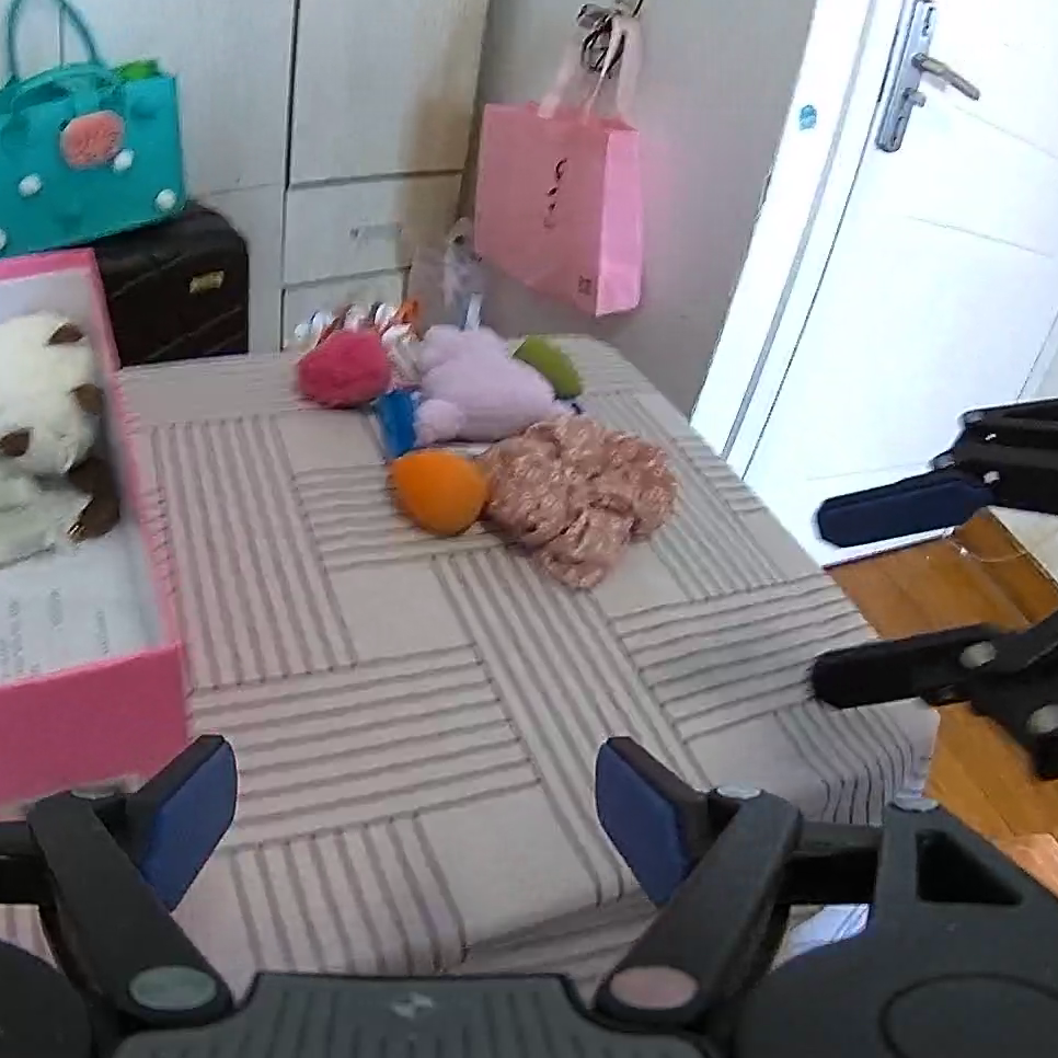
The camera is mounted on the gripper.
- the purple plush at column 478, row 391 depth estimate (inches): 17.7
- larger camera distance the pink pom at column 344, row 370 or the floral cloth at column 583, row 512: pink pom
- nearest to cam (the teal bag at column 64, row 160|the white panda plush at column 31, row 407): white panda plush
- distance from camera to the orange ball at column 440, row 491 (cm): 41.0
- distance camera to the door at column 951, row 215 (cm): 92.2
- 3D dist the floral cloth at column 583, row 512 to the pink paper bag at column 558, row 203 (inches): 32.0
